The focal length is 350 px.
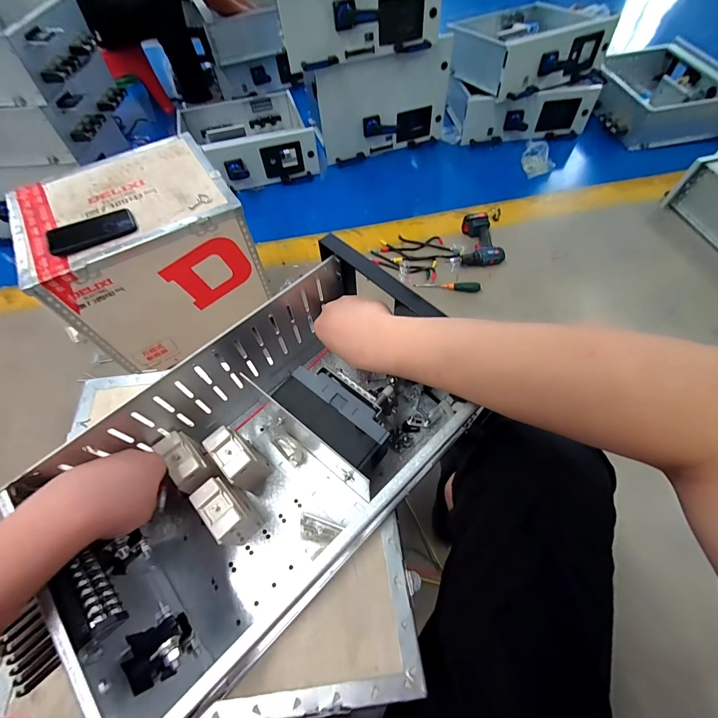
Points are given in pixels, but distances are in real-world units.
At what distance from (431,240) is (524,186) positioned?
1.970 ft

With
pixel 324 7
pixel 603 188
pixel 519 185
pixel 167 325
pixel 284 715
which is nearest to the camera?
pixel 284 715

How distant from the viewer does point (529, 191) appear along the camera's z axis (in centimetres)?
154.7

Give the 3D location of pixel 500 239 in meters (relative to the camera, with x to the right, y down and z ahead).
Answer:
(0.502, -0.423, 1.241)

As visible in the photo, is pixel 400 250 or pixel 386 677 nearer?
pixel 386 677

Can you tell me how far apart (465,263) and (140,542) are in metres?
1.183

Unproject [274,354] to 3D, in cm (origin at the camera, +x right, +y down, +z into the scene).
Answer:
(-11.4, -0.6, 47.2)

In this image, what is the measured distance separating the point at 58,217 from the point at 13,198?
0.181 meters

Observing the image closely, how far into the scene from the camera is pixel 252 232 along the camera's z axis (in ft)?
5.296

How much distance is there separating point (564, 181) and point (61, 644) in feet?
7.524

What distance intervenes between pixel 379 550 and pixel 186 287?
0.741 metres

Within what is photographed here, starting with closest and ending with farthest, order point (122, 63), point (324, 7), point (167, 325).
point (167, 325) → point (324, 7) → point (122, 63)

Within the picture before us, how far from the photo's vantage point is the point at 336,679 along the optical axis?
363 millimetres

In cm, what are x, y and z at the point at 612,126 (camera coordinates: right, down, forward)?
(114.3, -104.9, 157.5)

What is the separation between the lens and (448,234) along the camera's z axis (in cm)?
132.8

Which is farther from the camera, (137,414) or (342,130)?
(342,130)

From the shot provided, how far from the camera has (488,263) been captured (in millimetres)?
1237

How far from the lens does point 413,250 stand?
130.9 cm

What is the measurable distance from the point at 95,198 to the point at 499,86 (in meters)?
1.531

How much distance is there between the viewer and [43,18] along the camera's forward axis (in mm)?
1067

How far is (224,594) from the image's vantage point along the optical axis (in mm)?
400

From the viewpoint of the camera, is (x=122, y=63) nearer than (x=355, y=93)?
No

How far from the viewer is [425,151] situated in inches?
66.81
